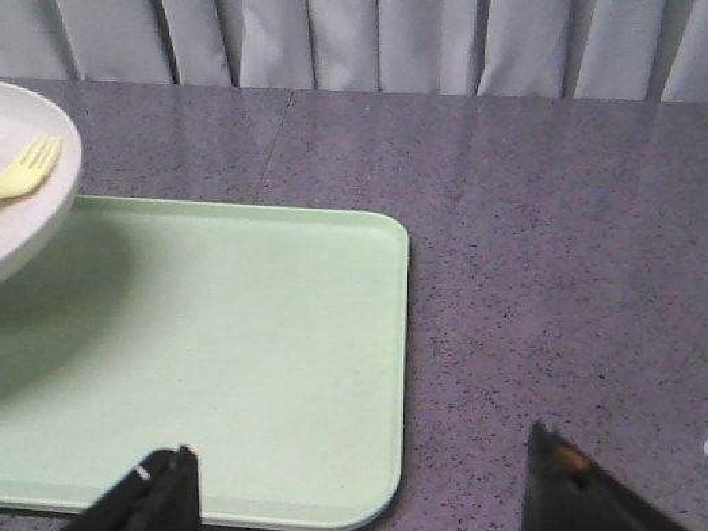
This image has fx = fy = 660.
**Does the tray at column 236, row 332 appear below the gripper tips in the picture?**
No.

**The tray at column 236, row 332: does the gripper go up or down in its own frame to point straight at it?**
Down.

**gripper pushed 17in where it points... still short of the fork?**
No.

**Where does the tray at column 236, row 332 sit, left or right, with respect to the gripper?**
Left.

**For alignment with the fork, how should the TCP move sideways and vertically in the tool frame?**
Left: 7.6in, then up: 0.4in.

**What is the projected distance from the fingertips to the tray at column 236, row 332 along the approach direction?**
Approximately 10.9in.

